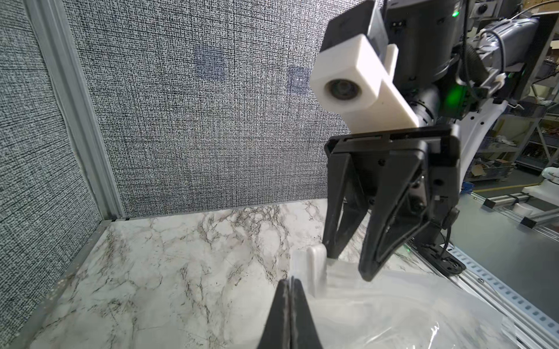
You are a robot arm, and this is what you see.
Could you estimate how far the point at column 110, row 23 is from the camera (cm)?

It's 38.0 cm away.

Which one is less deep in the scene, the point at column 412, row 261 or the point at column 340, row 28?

It's the point at column 340, row 28.

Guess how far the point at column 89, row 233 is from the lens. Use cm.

Around 43.3 cm.

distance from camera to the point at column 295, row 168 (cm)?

Around 66.6 cm.

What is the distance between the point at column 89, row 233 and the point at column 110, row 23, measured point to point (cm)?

The distance is about 41.3 cm.

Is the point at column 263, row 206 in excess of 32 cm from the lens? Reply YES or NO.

YES.

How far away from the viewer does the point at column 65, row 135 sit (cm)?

Somewhere near 39.5 cm.

